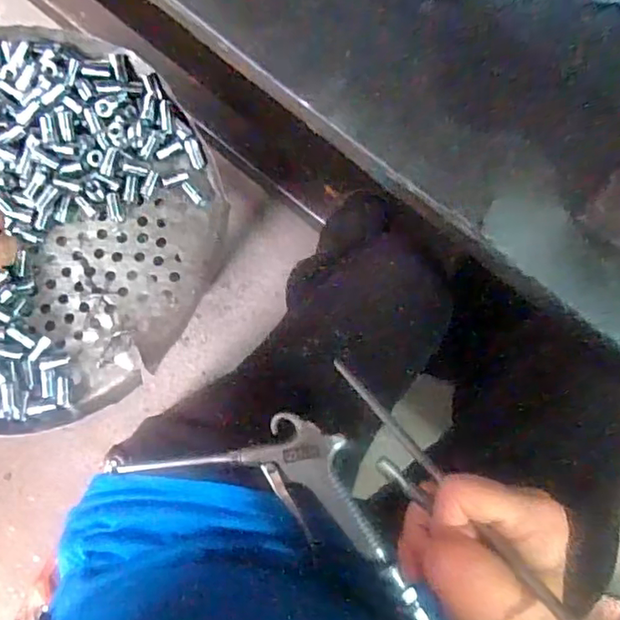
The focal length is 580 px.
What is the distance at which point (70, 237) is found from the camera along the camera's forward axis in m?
0.559

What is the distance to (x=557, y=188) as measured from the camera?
1.275 feet

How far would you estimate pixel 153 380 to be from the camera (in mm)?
918

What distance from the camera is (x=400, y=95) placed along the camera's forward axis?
15.73 inches

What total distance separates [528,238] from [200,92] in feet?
2.222

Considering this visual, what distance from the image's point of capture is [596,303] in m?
0.393

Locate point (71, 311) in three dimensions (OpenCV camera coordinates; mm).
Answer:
(-234, 2, 543)

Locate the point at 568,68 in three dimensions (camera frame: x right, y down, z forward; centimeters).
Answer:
(16.3, -15.4, 40.3)

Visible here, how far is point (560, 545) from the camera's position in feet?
0.875

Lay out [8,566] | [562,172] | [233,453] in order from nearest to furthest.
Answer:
[562,172] → [233,453] → [8,566]

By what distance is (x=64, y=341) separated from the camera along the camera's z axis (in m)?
0.531

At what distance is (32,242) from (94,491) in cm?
25.6

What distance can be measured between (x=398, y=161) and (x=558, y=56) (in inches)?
4.78

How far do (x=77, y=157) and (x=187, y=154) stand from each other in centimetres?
10.6

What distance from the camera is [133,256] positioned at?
0.558 meters

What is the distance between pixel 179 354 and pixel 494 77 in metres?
0.661

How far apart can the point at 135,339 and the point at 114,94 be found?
0.240 metres

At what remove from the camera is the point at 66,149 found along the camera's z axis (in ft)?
1.778

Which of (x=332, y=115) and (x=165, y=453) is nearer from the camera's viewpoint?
(x=332, y=115)

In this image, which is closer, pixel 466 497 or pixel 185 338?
pixel 466 497

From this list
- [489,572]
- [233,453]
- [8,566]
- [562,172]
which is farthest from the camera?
[8,566]

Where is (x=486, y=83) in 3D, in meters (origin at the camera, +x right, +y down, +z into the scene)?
(0.113, -0.147, 0.405)

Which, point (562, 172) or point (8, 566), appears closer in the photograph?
point (562, 172)
